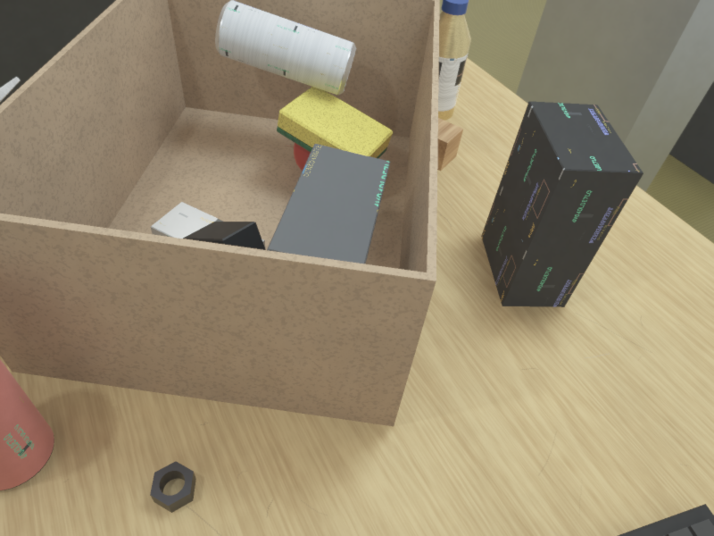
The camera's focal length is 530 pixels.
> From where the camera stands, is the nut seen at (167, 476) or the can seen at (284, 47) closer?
the nut
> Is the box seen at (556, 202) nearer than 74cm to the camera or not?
yes
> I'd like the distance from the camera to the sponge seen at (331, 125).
52.9cm
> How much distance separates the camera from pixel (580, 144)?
41.0cm
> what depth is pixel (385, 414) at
39.7cm
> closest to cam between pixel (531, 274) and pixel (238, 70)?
pixel (531, 274)
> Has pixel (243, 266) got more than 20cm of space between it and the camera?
yes
